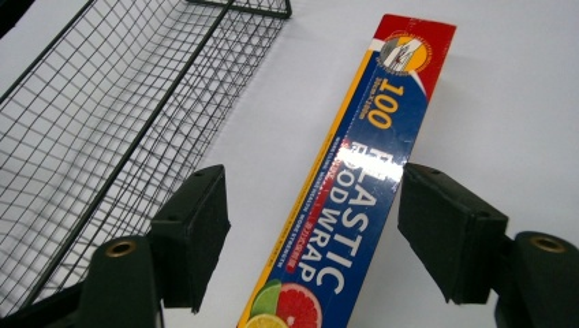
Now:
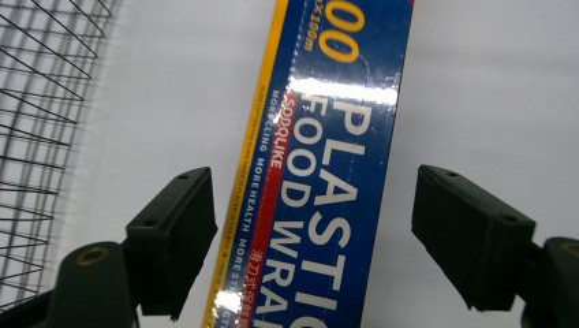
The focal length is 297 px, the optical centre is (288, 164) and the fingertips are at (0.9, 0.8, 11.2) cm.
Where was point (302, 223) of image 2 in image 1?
[339, 212]
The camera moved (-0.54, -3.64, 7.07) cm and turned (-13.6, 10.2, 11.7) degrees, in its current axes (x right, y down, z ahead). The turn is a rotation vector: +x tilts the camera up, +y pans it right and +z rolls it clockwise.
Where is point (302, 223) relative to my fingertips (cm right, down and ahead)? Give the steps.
Same point in image 1: (339, 212)
Lens distortion: small
Corrected for the turn = (339, 212) rotated by (13.6, -10.2, -11.7) degrees = (287, 135)
Shift in y = 135 − 223 = -88 px
Pixels from centre = 135 − 164 = -29 px
Depth = (focal length × move down − pixels from centre × move ahead) / shift = (297 × (-3.64) − (-29) × 7.07) / (-88) = (-1081.08 − (-205.03)) / (-88) = -876.05 / (-88) = 10.0 cm
Right of the camera = (x − centre x) × depth / focal length = (302 − 288) × 10.0 / 297 = 0.5 cm
Down from the camera = (y − centre y) × depth / focal length = (223 − 164) × 10.0 / 297 = 2.0 cm
From the fingertips = (right, down, depth) − fingertips = (0.5, 2.0, 10.0) − (0.9, 0.8, 11.2) = (-0.4, 1.2, -1.2) cm
Would closing now pinch that exact spot? yes
